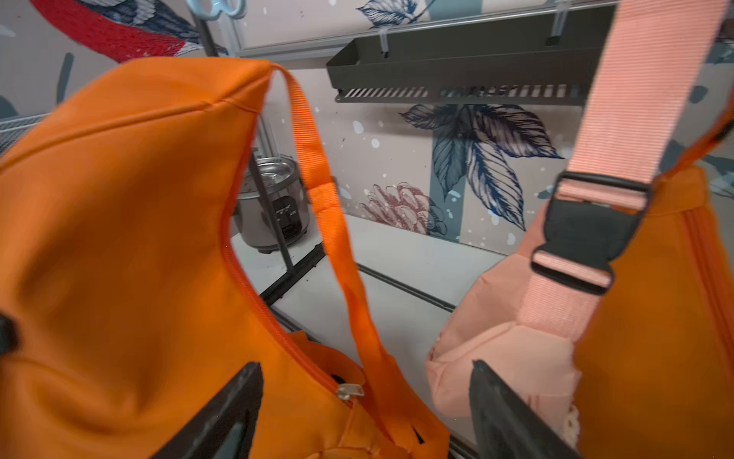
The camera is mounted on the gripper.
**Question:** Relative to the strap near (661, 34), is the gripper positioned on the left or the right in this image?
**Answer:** Left

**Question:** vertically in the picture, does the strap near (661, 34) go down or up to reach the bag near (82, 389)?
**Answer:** Down

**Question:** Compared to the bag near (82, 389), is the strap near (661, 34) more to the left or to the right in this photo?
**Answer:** Right

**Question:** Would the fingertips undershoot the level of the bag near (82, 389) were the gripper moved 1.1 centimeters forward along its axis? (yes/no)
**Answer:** Yes

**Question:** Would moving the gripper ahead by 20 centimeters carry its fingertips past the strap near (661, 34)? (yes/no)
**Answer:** Yes

